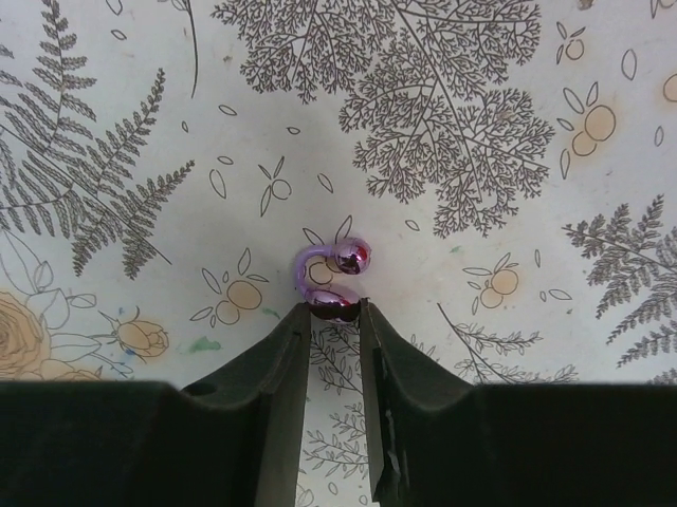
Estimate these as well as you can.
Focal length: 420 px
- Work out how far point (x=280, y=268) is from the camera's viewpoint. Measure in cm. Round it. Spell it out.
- Fifteen centimetres
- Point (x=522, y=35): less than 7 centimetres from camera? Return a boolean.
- False
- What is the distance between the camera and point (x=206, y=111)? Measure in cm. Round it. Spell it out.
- Thirteen centimetres
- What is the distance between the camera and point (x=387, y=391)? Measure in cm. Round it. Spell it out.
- Eight centimetres
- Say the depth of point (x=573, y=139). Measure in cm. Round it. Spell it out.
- Thirteen centimetres
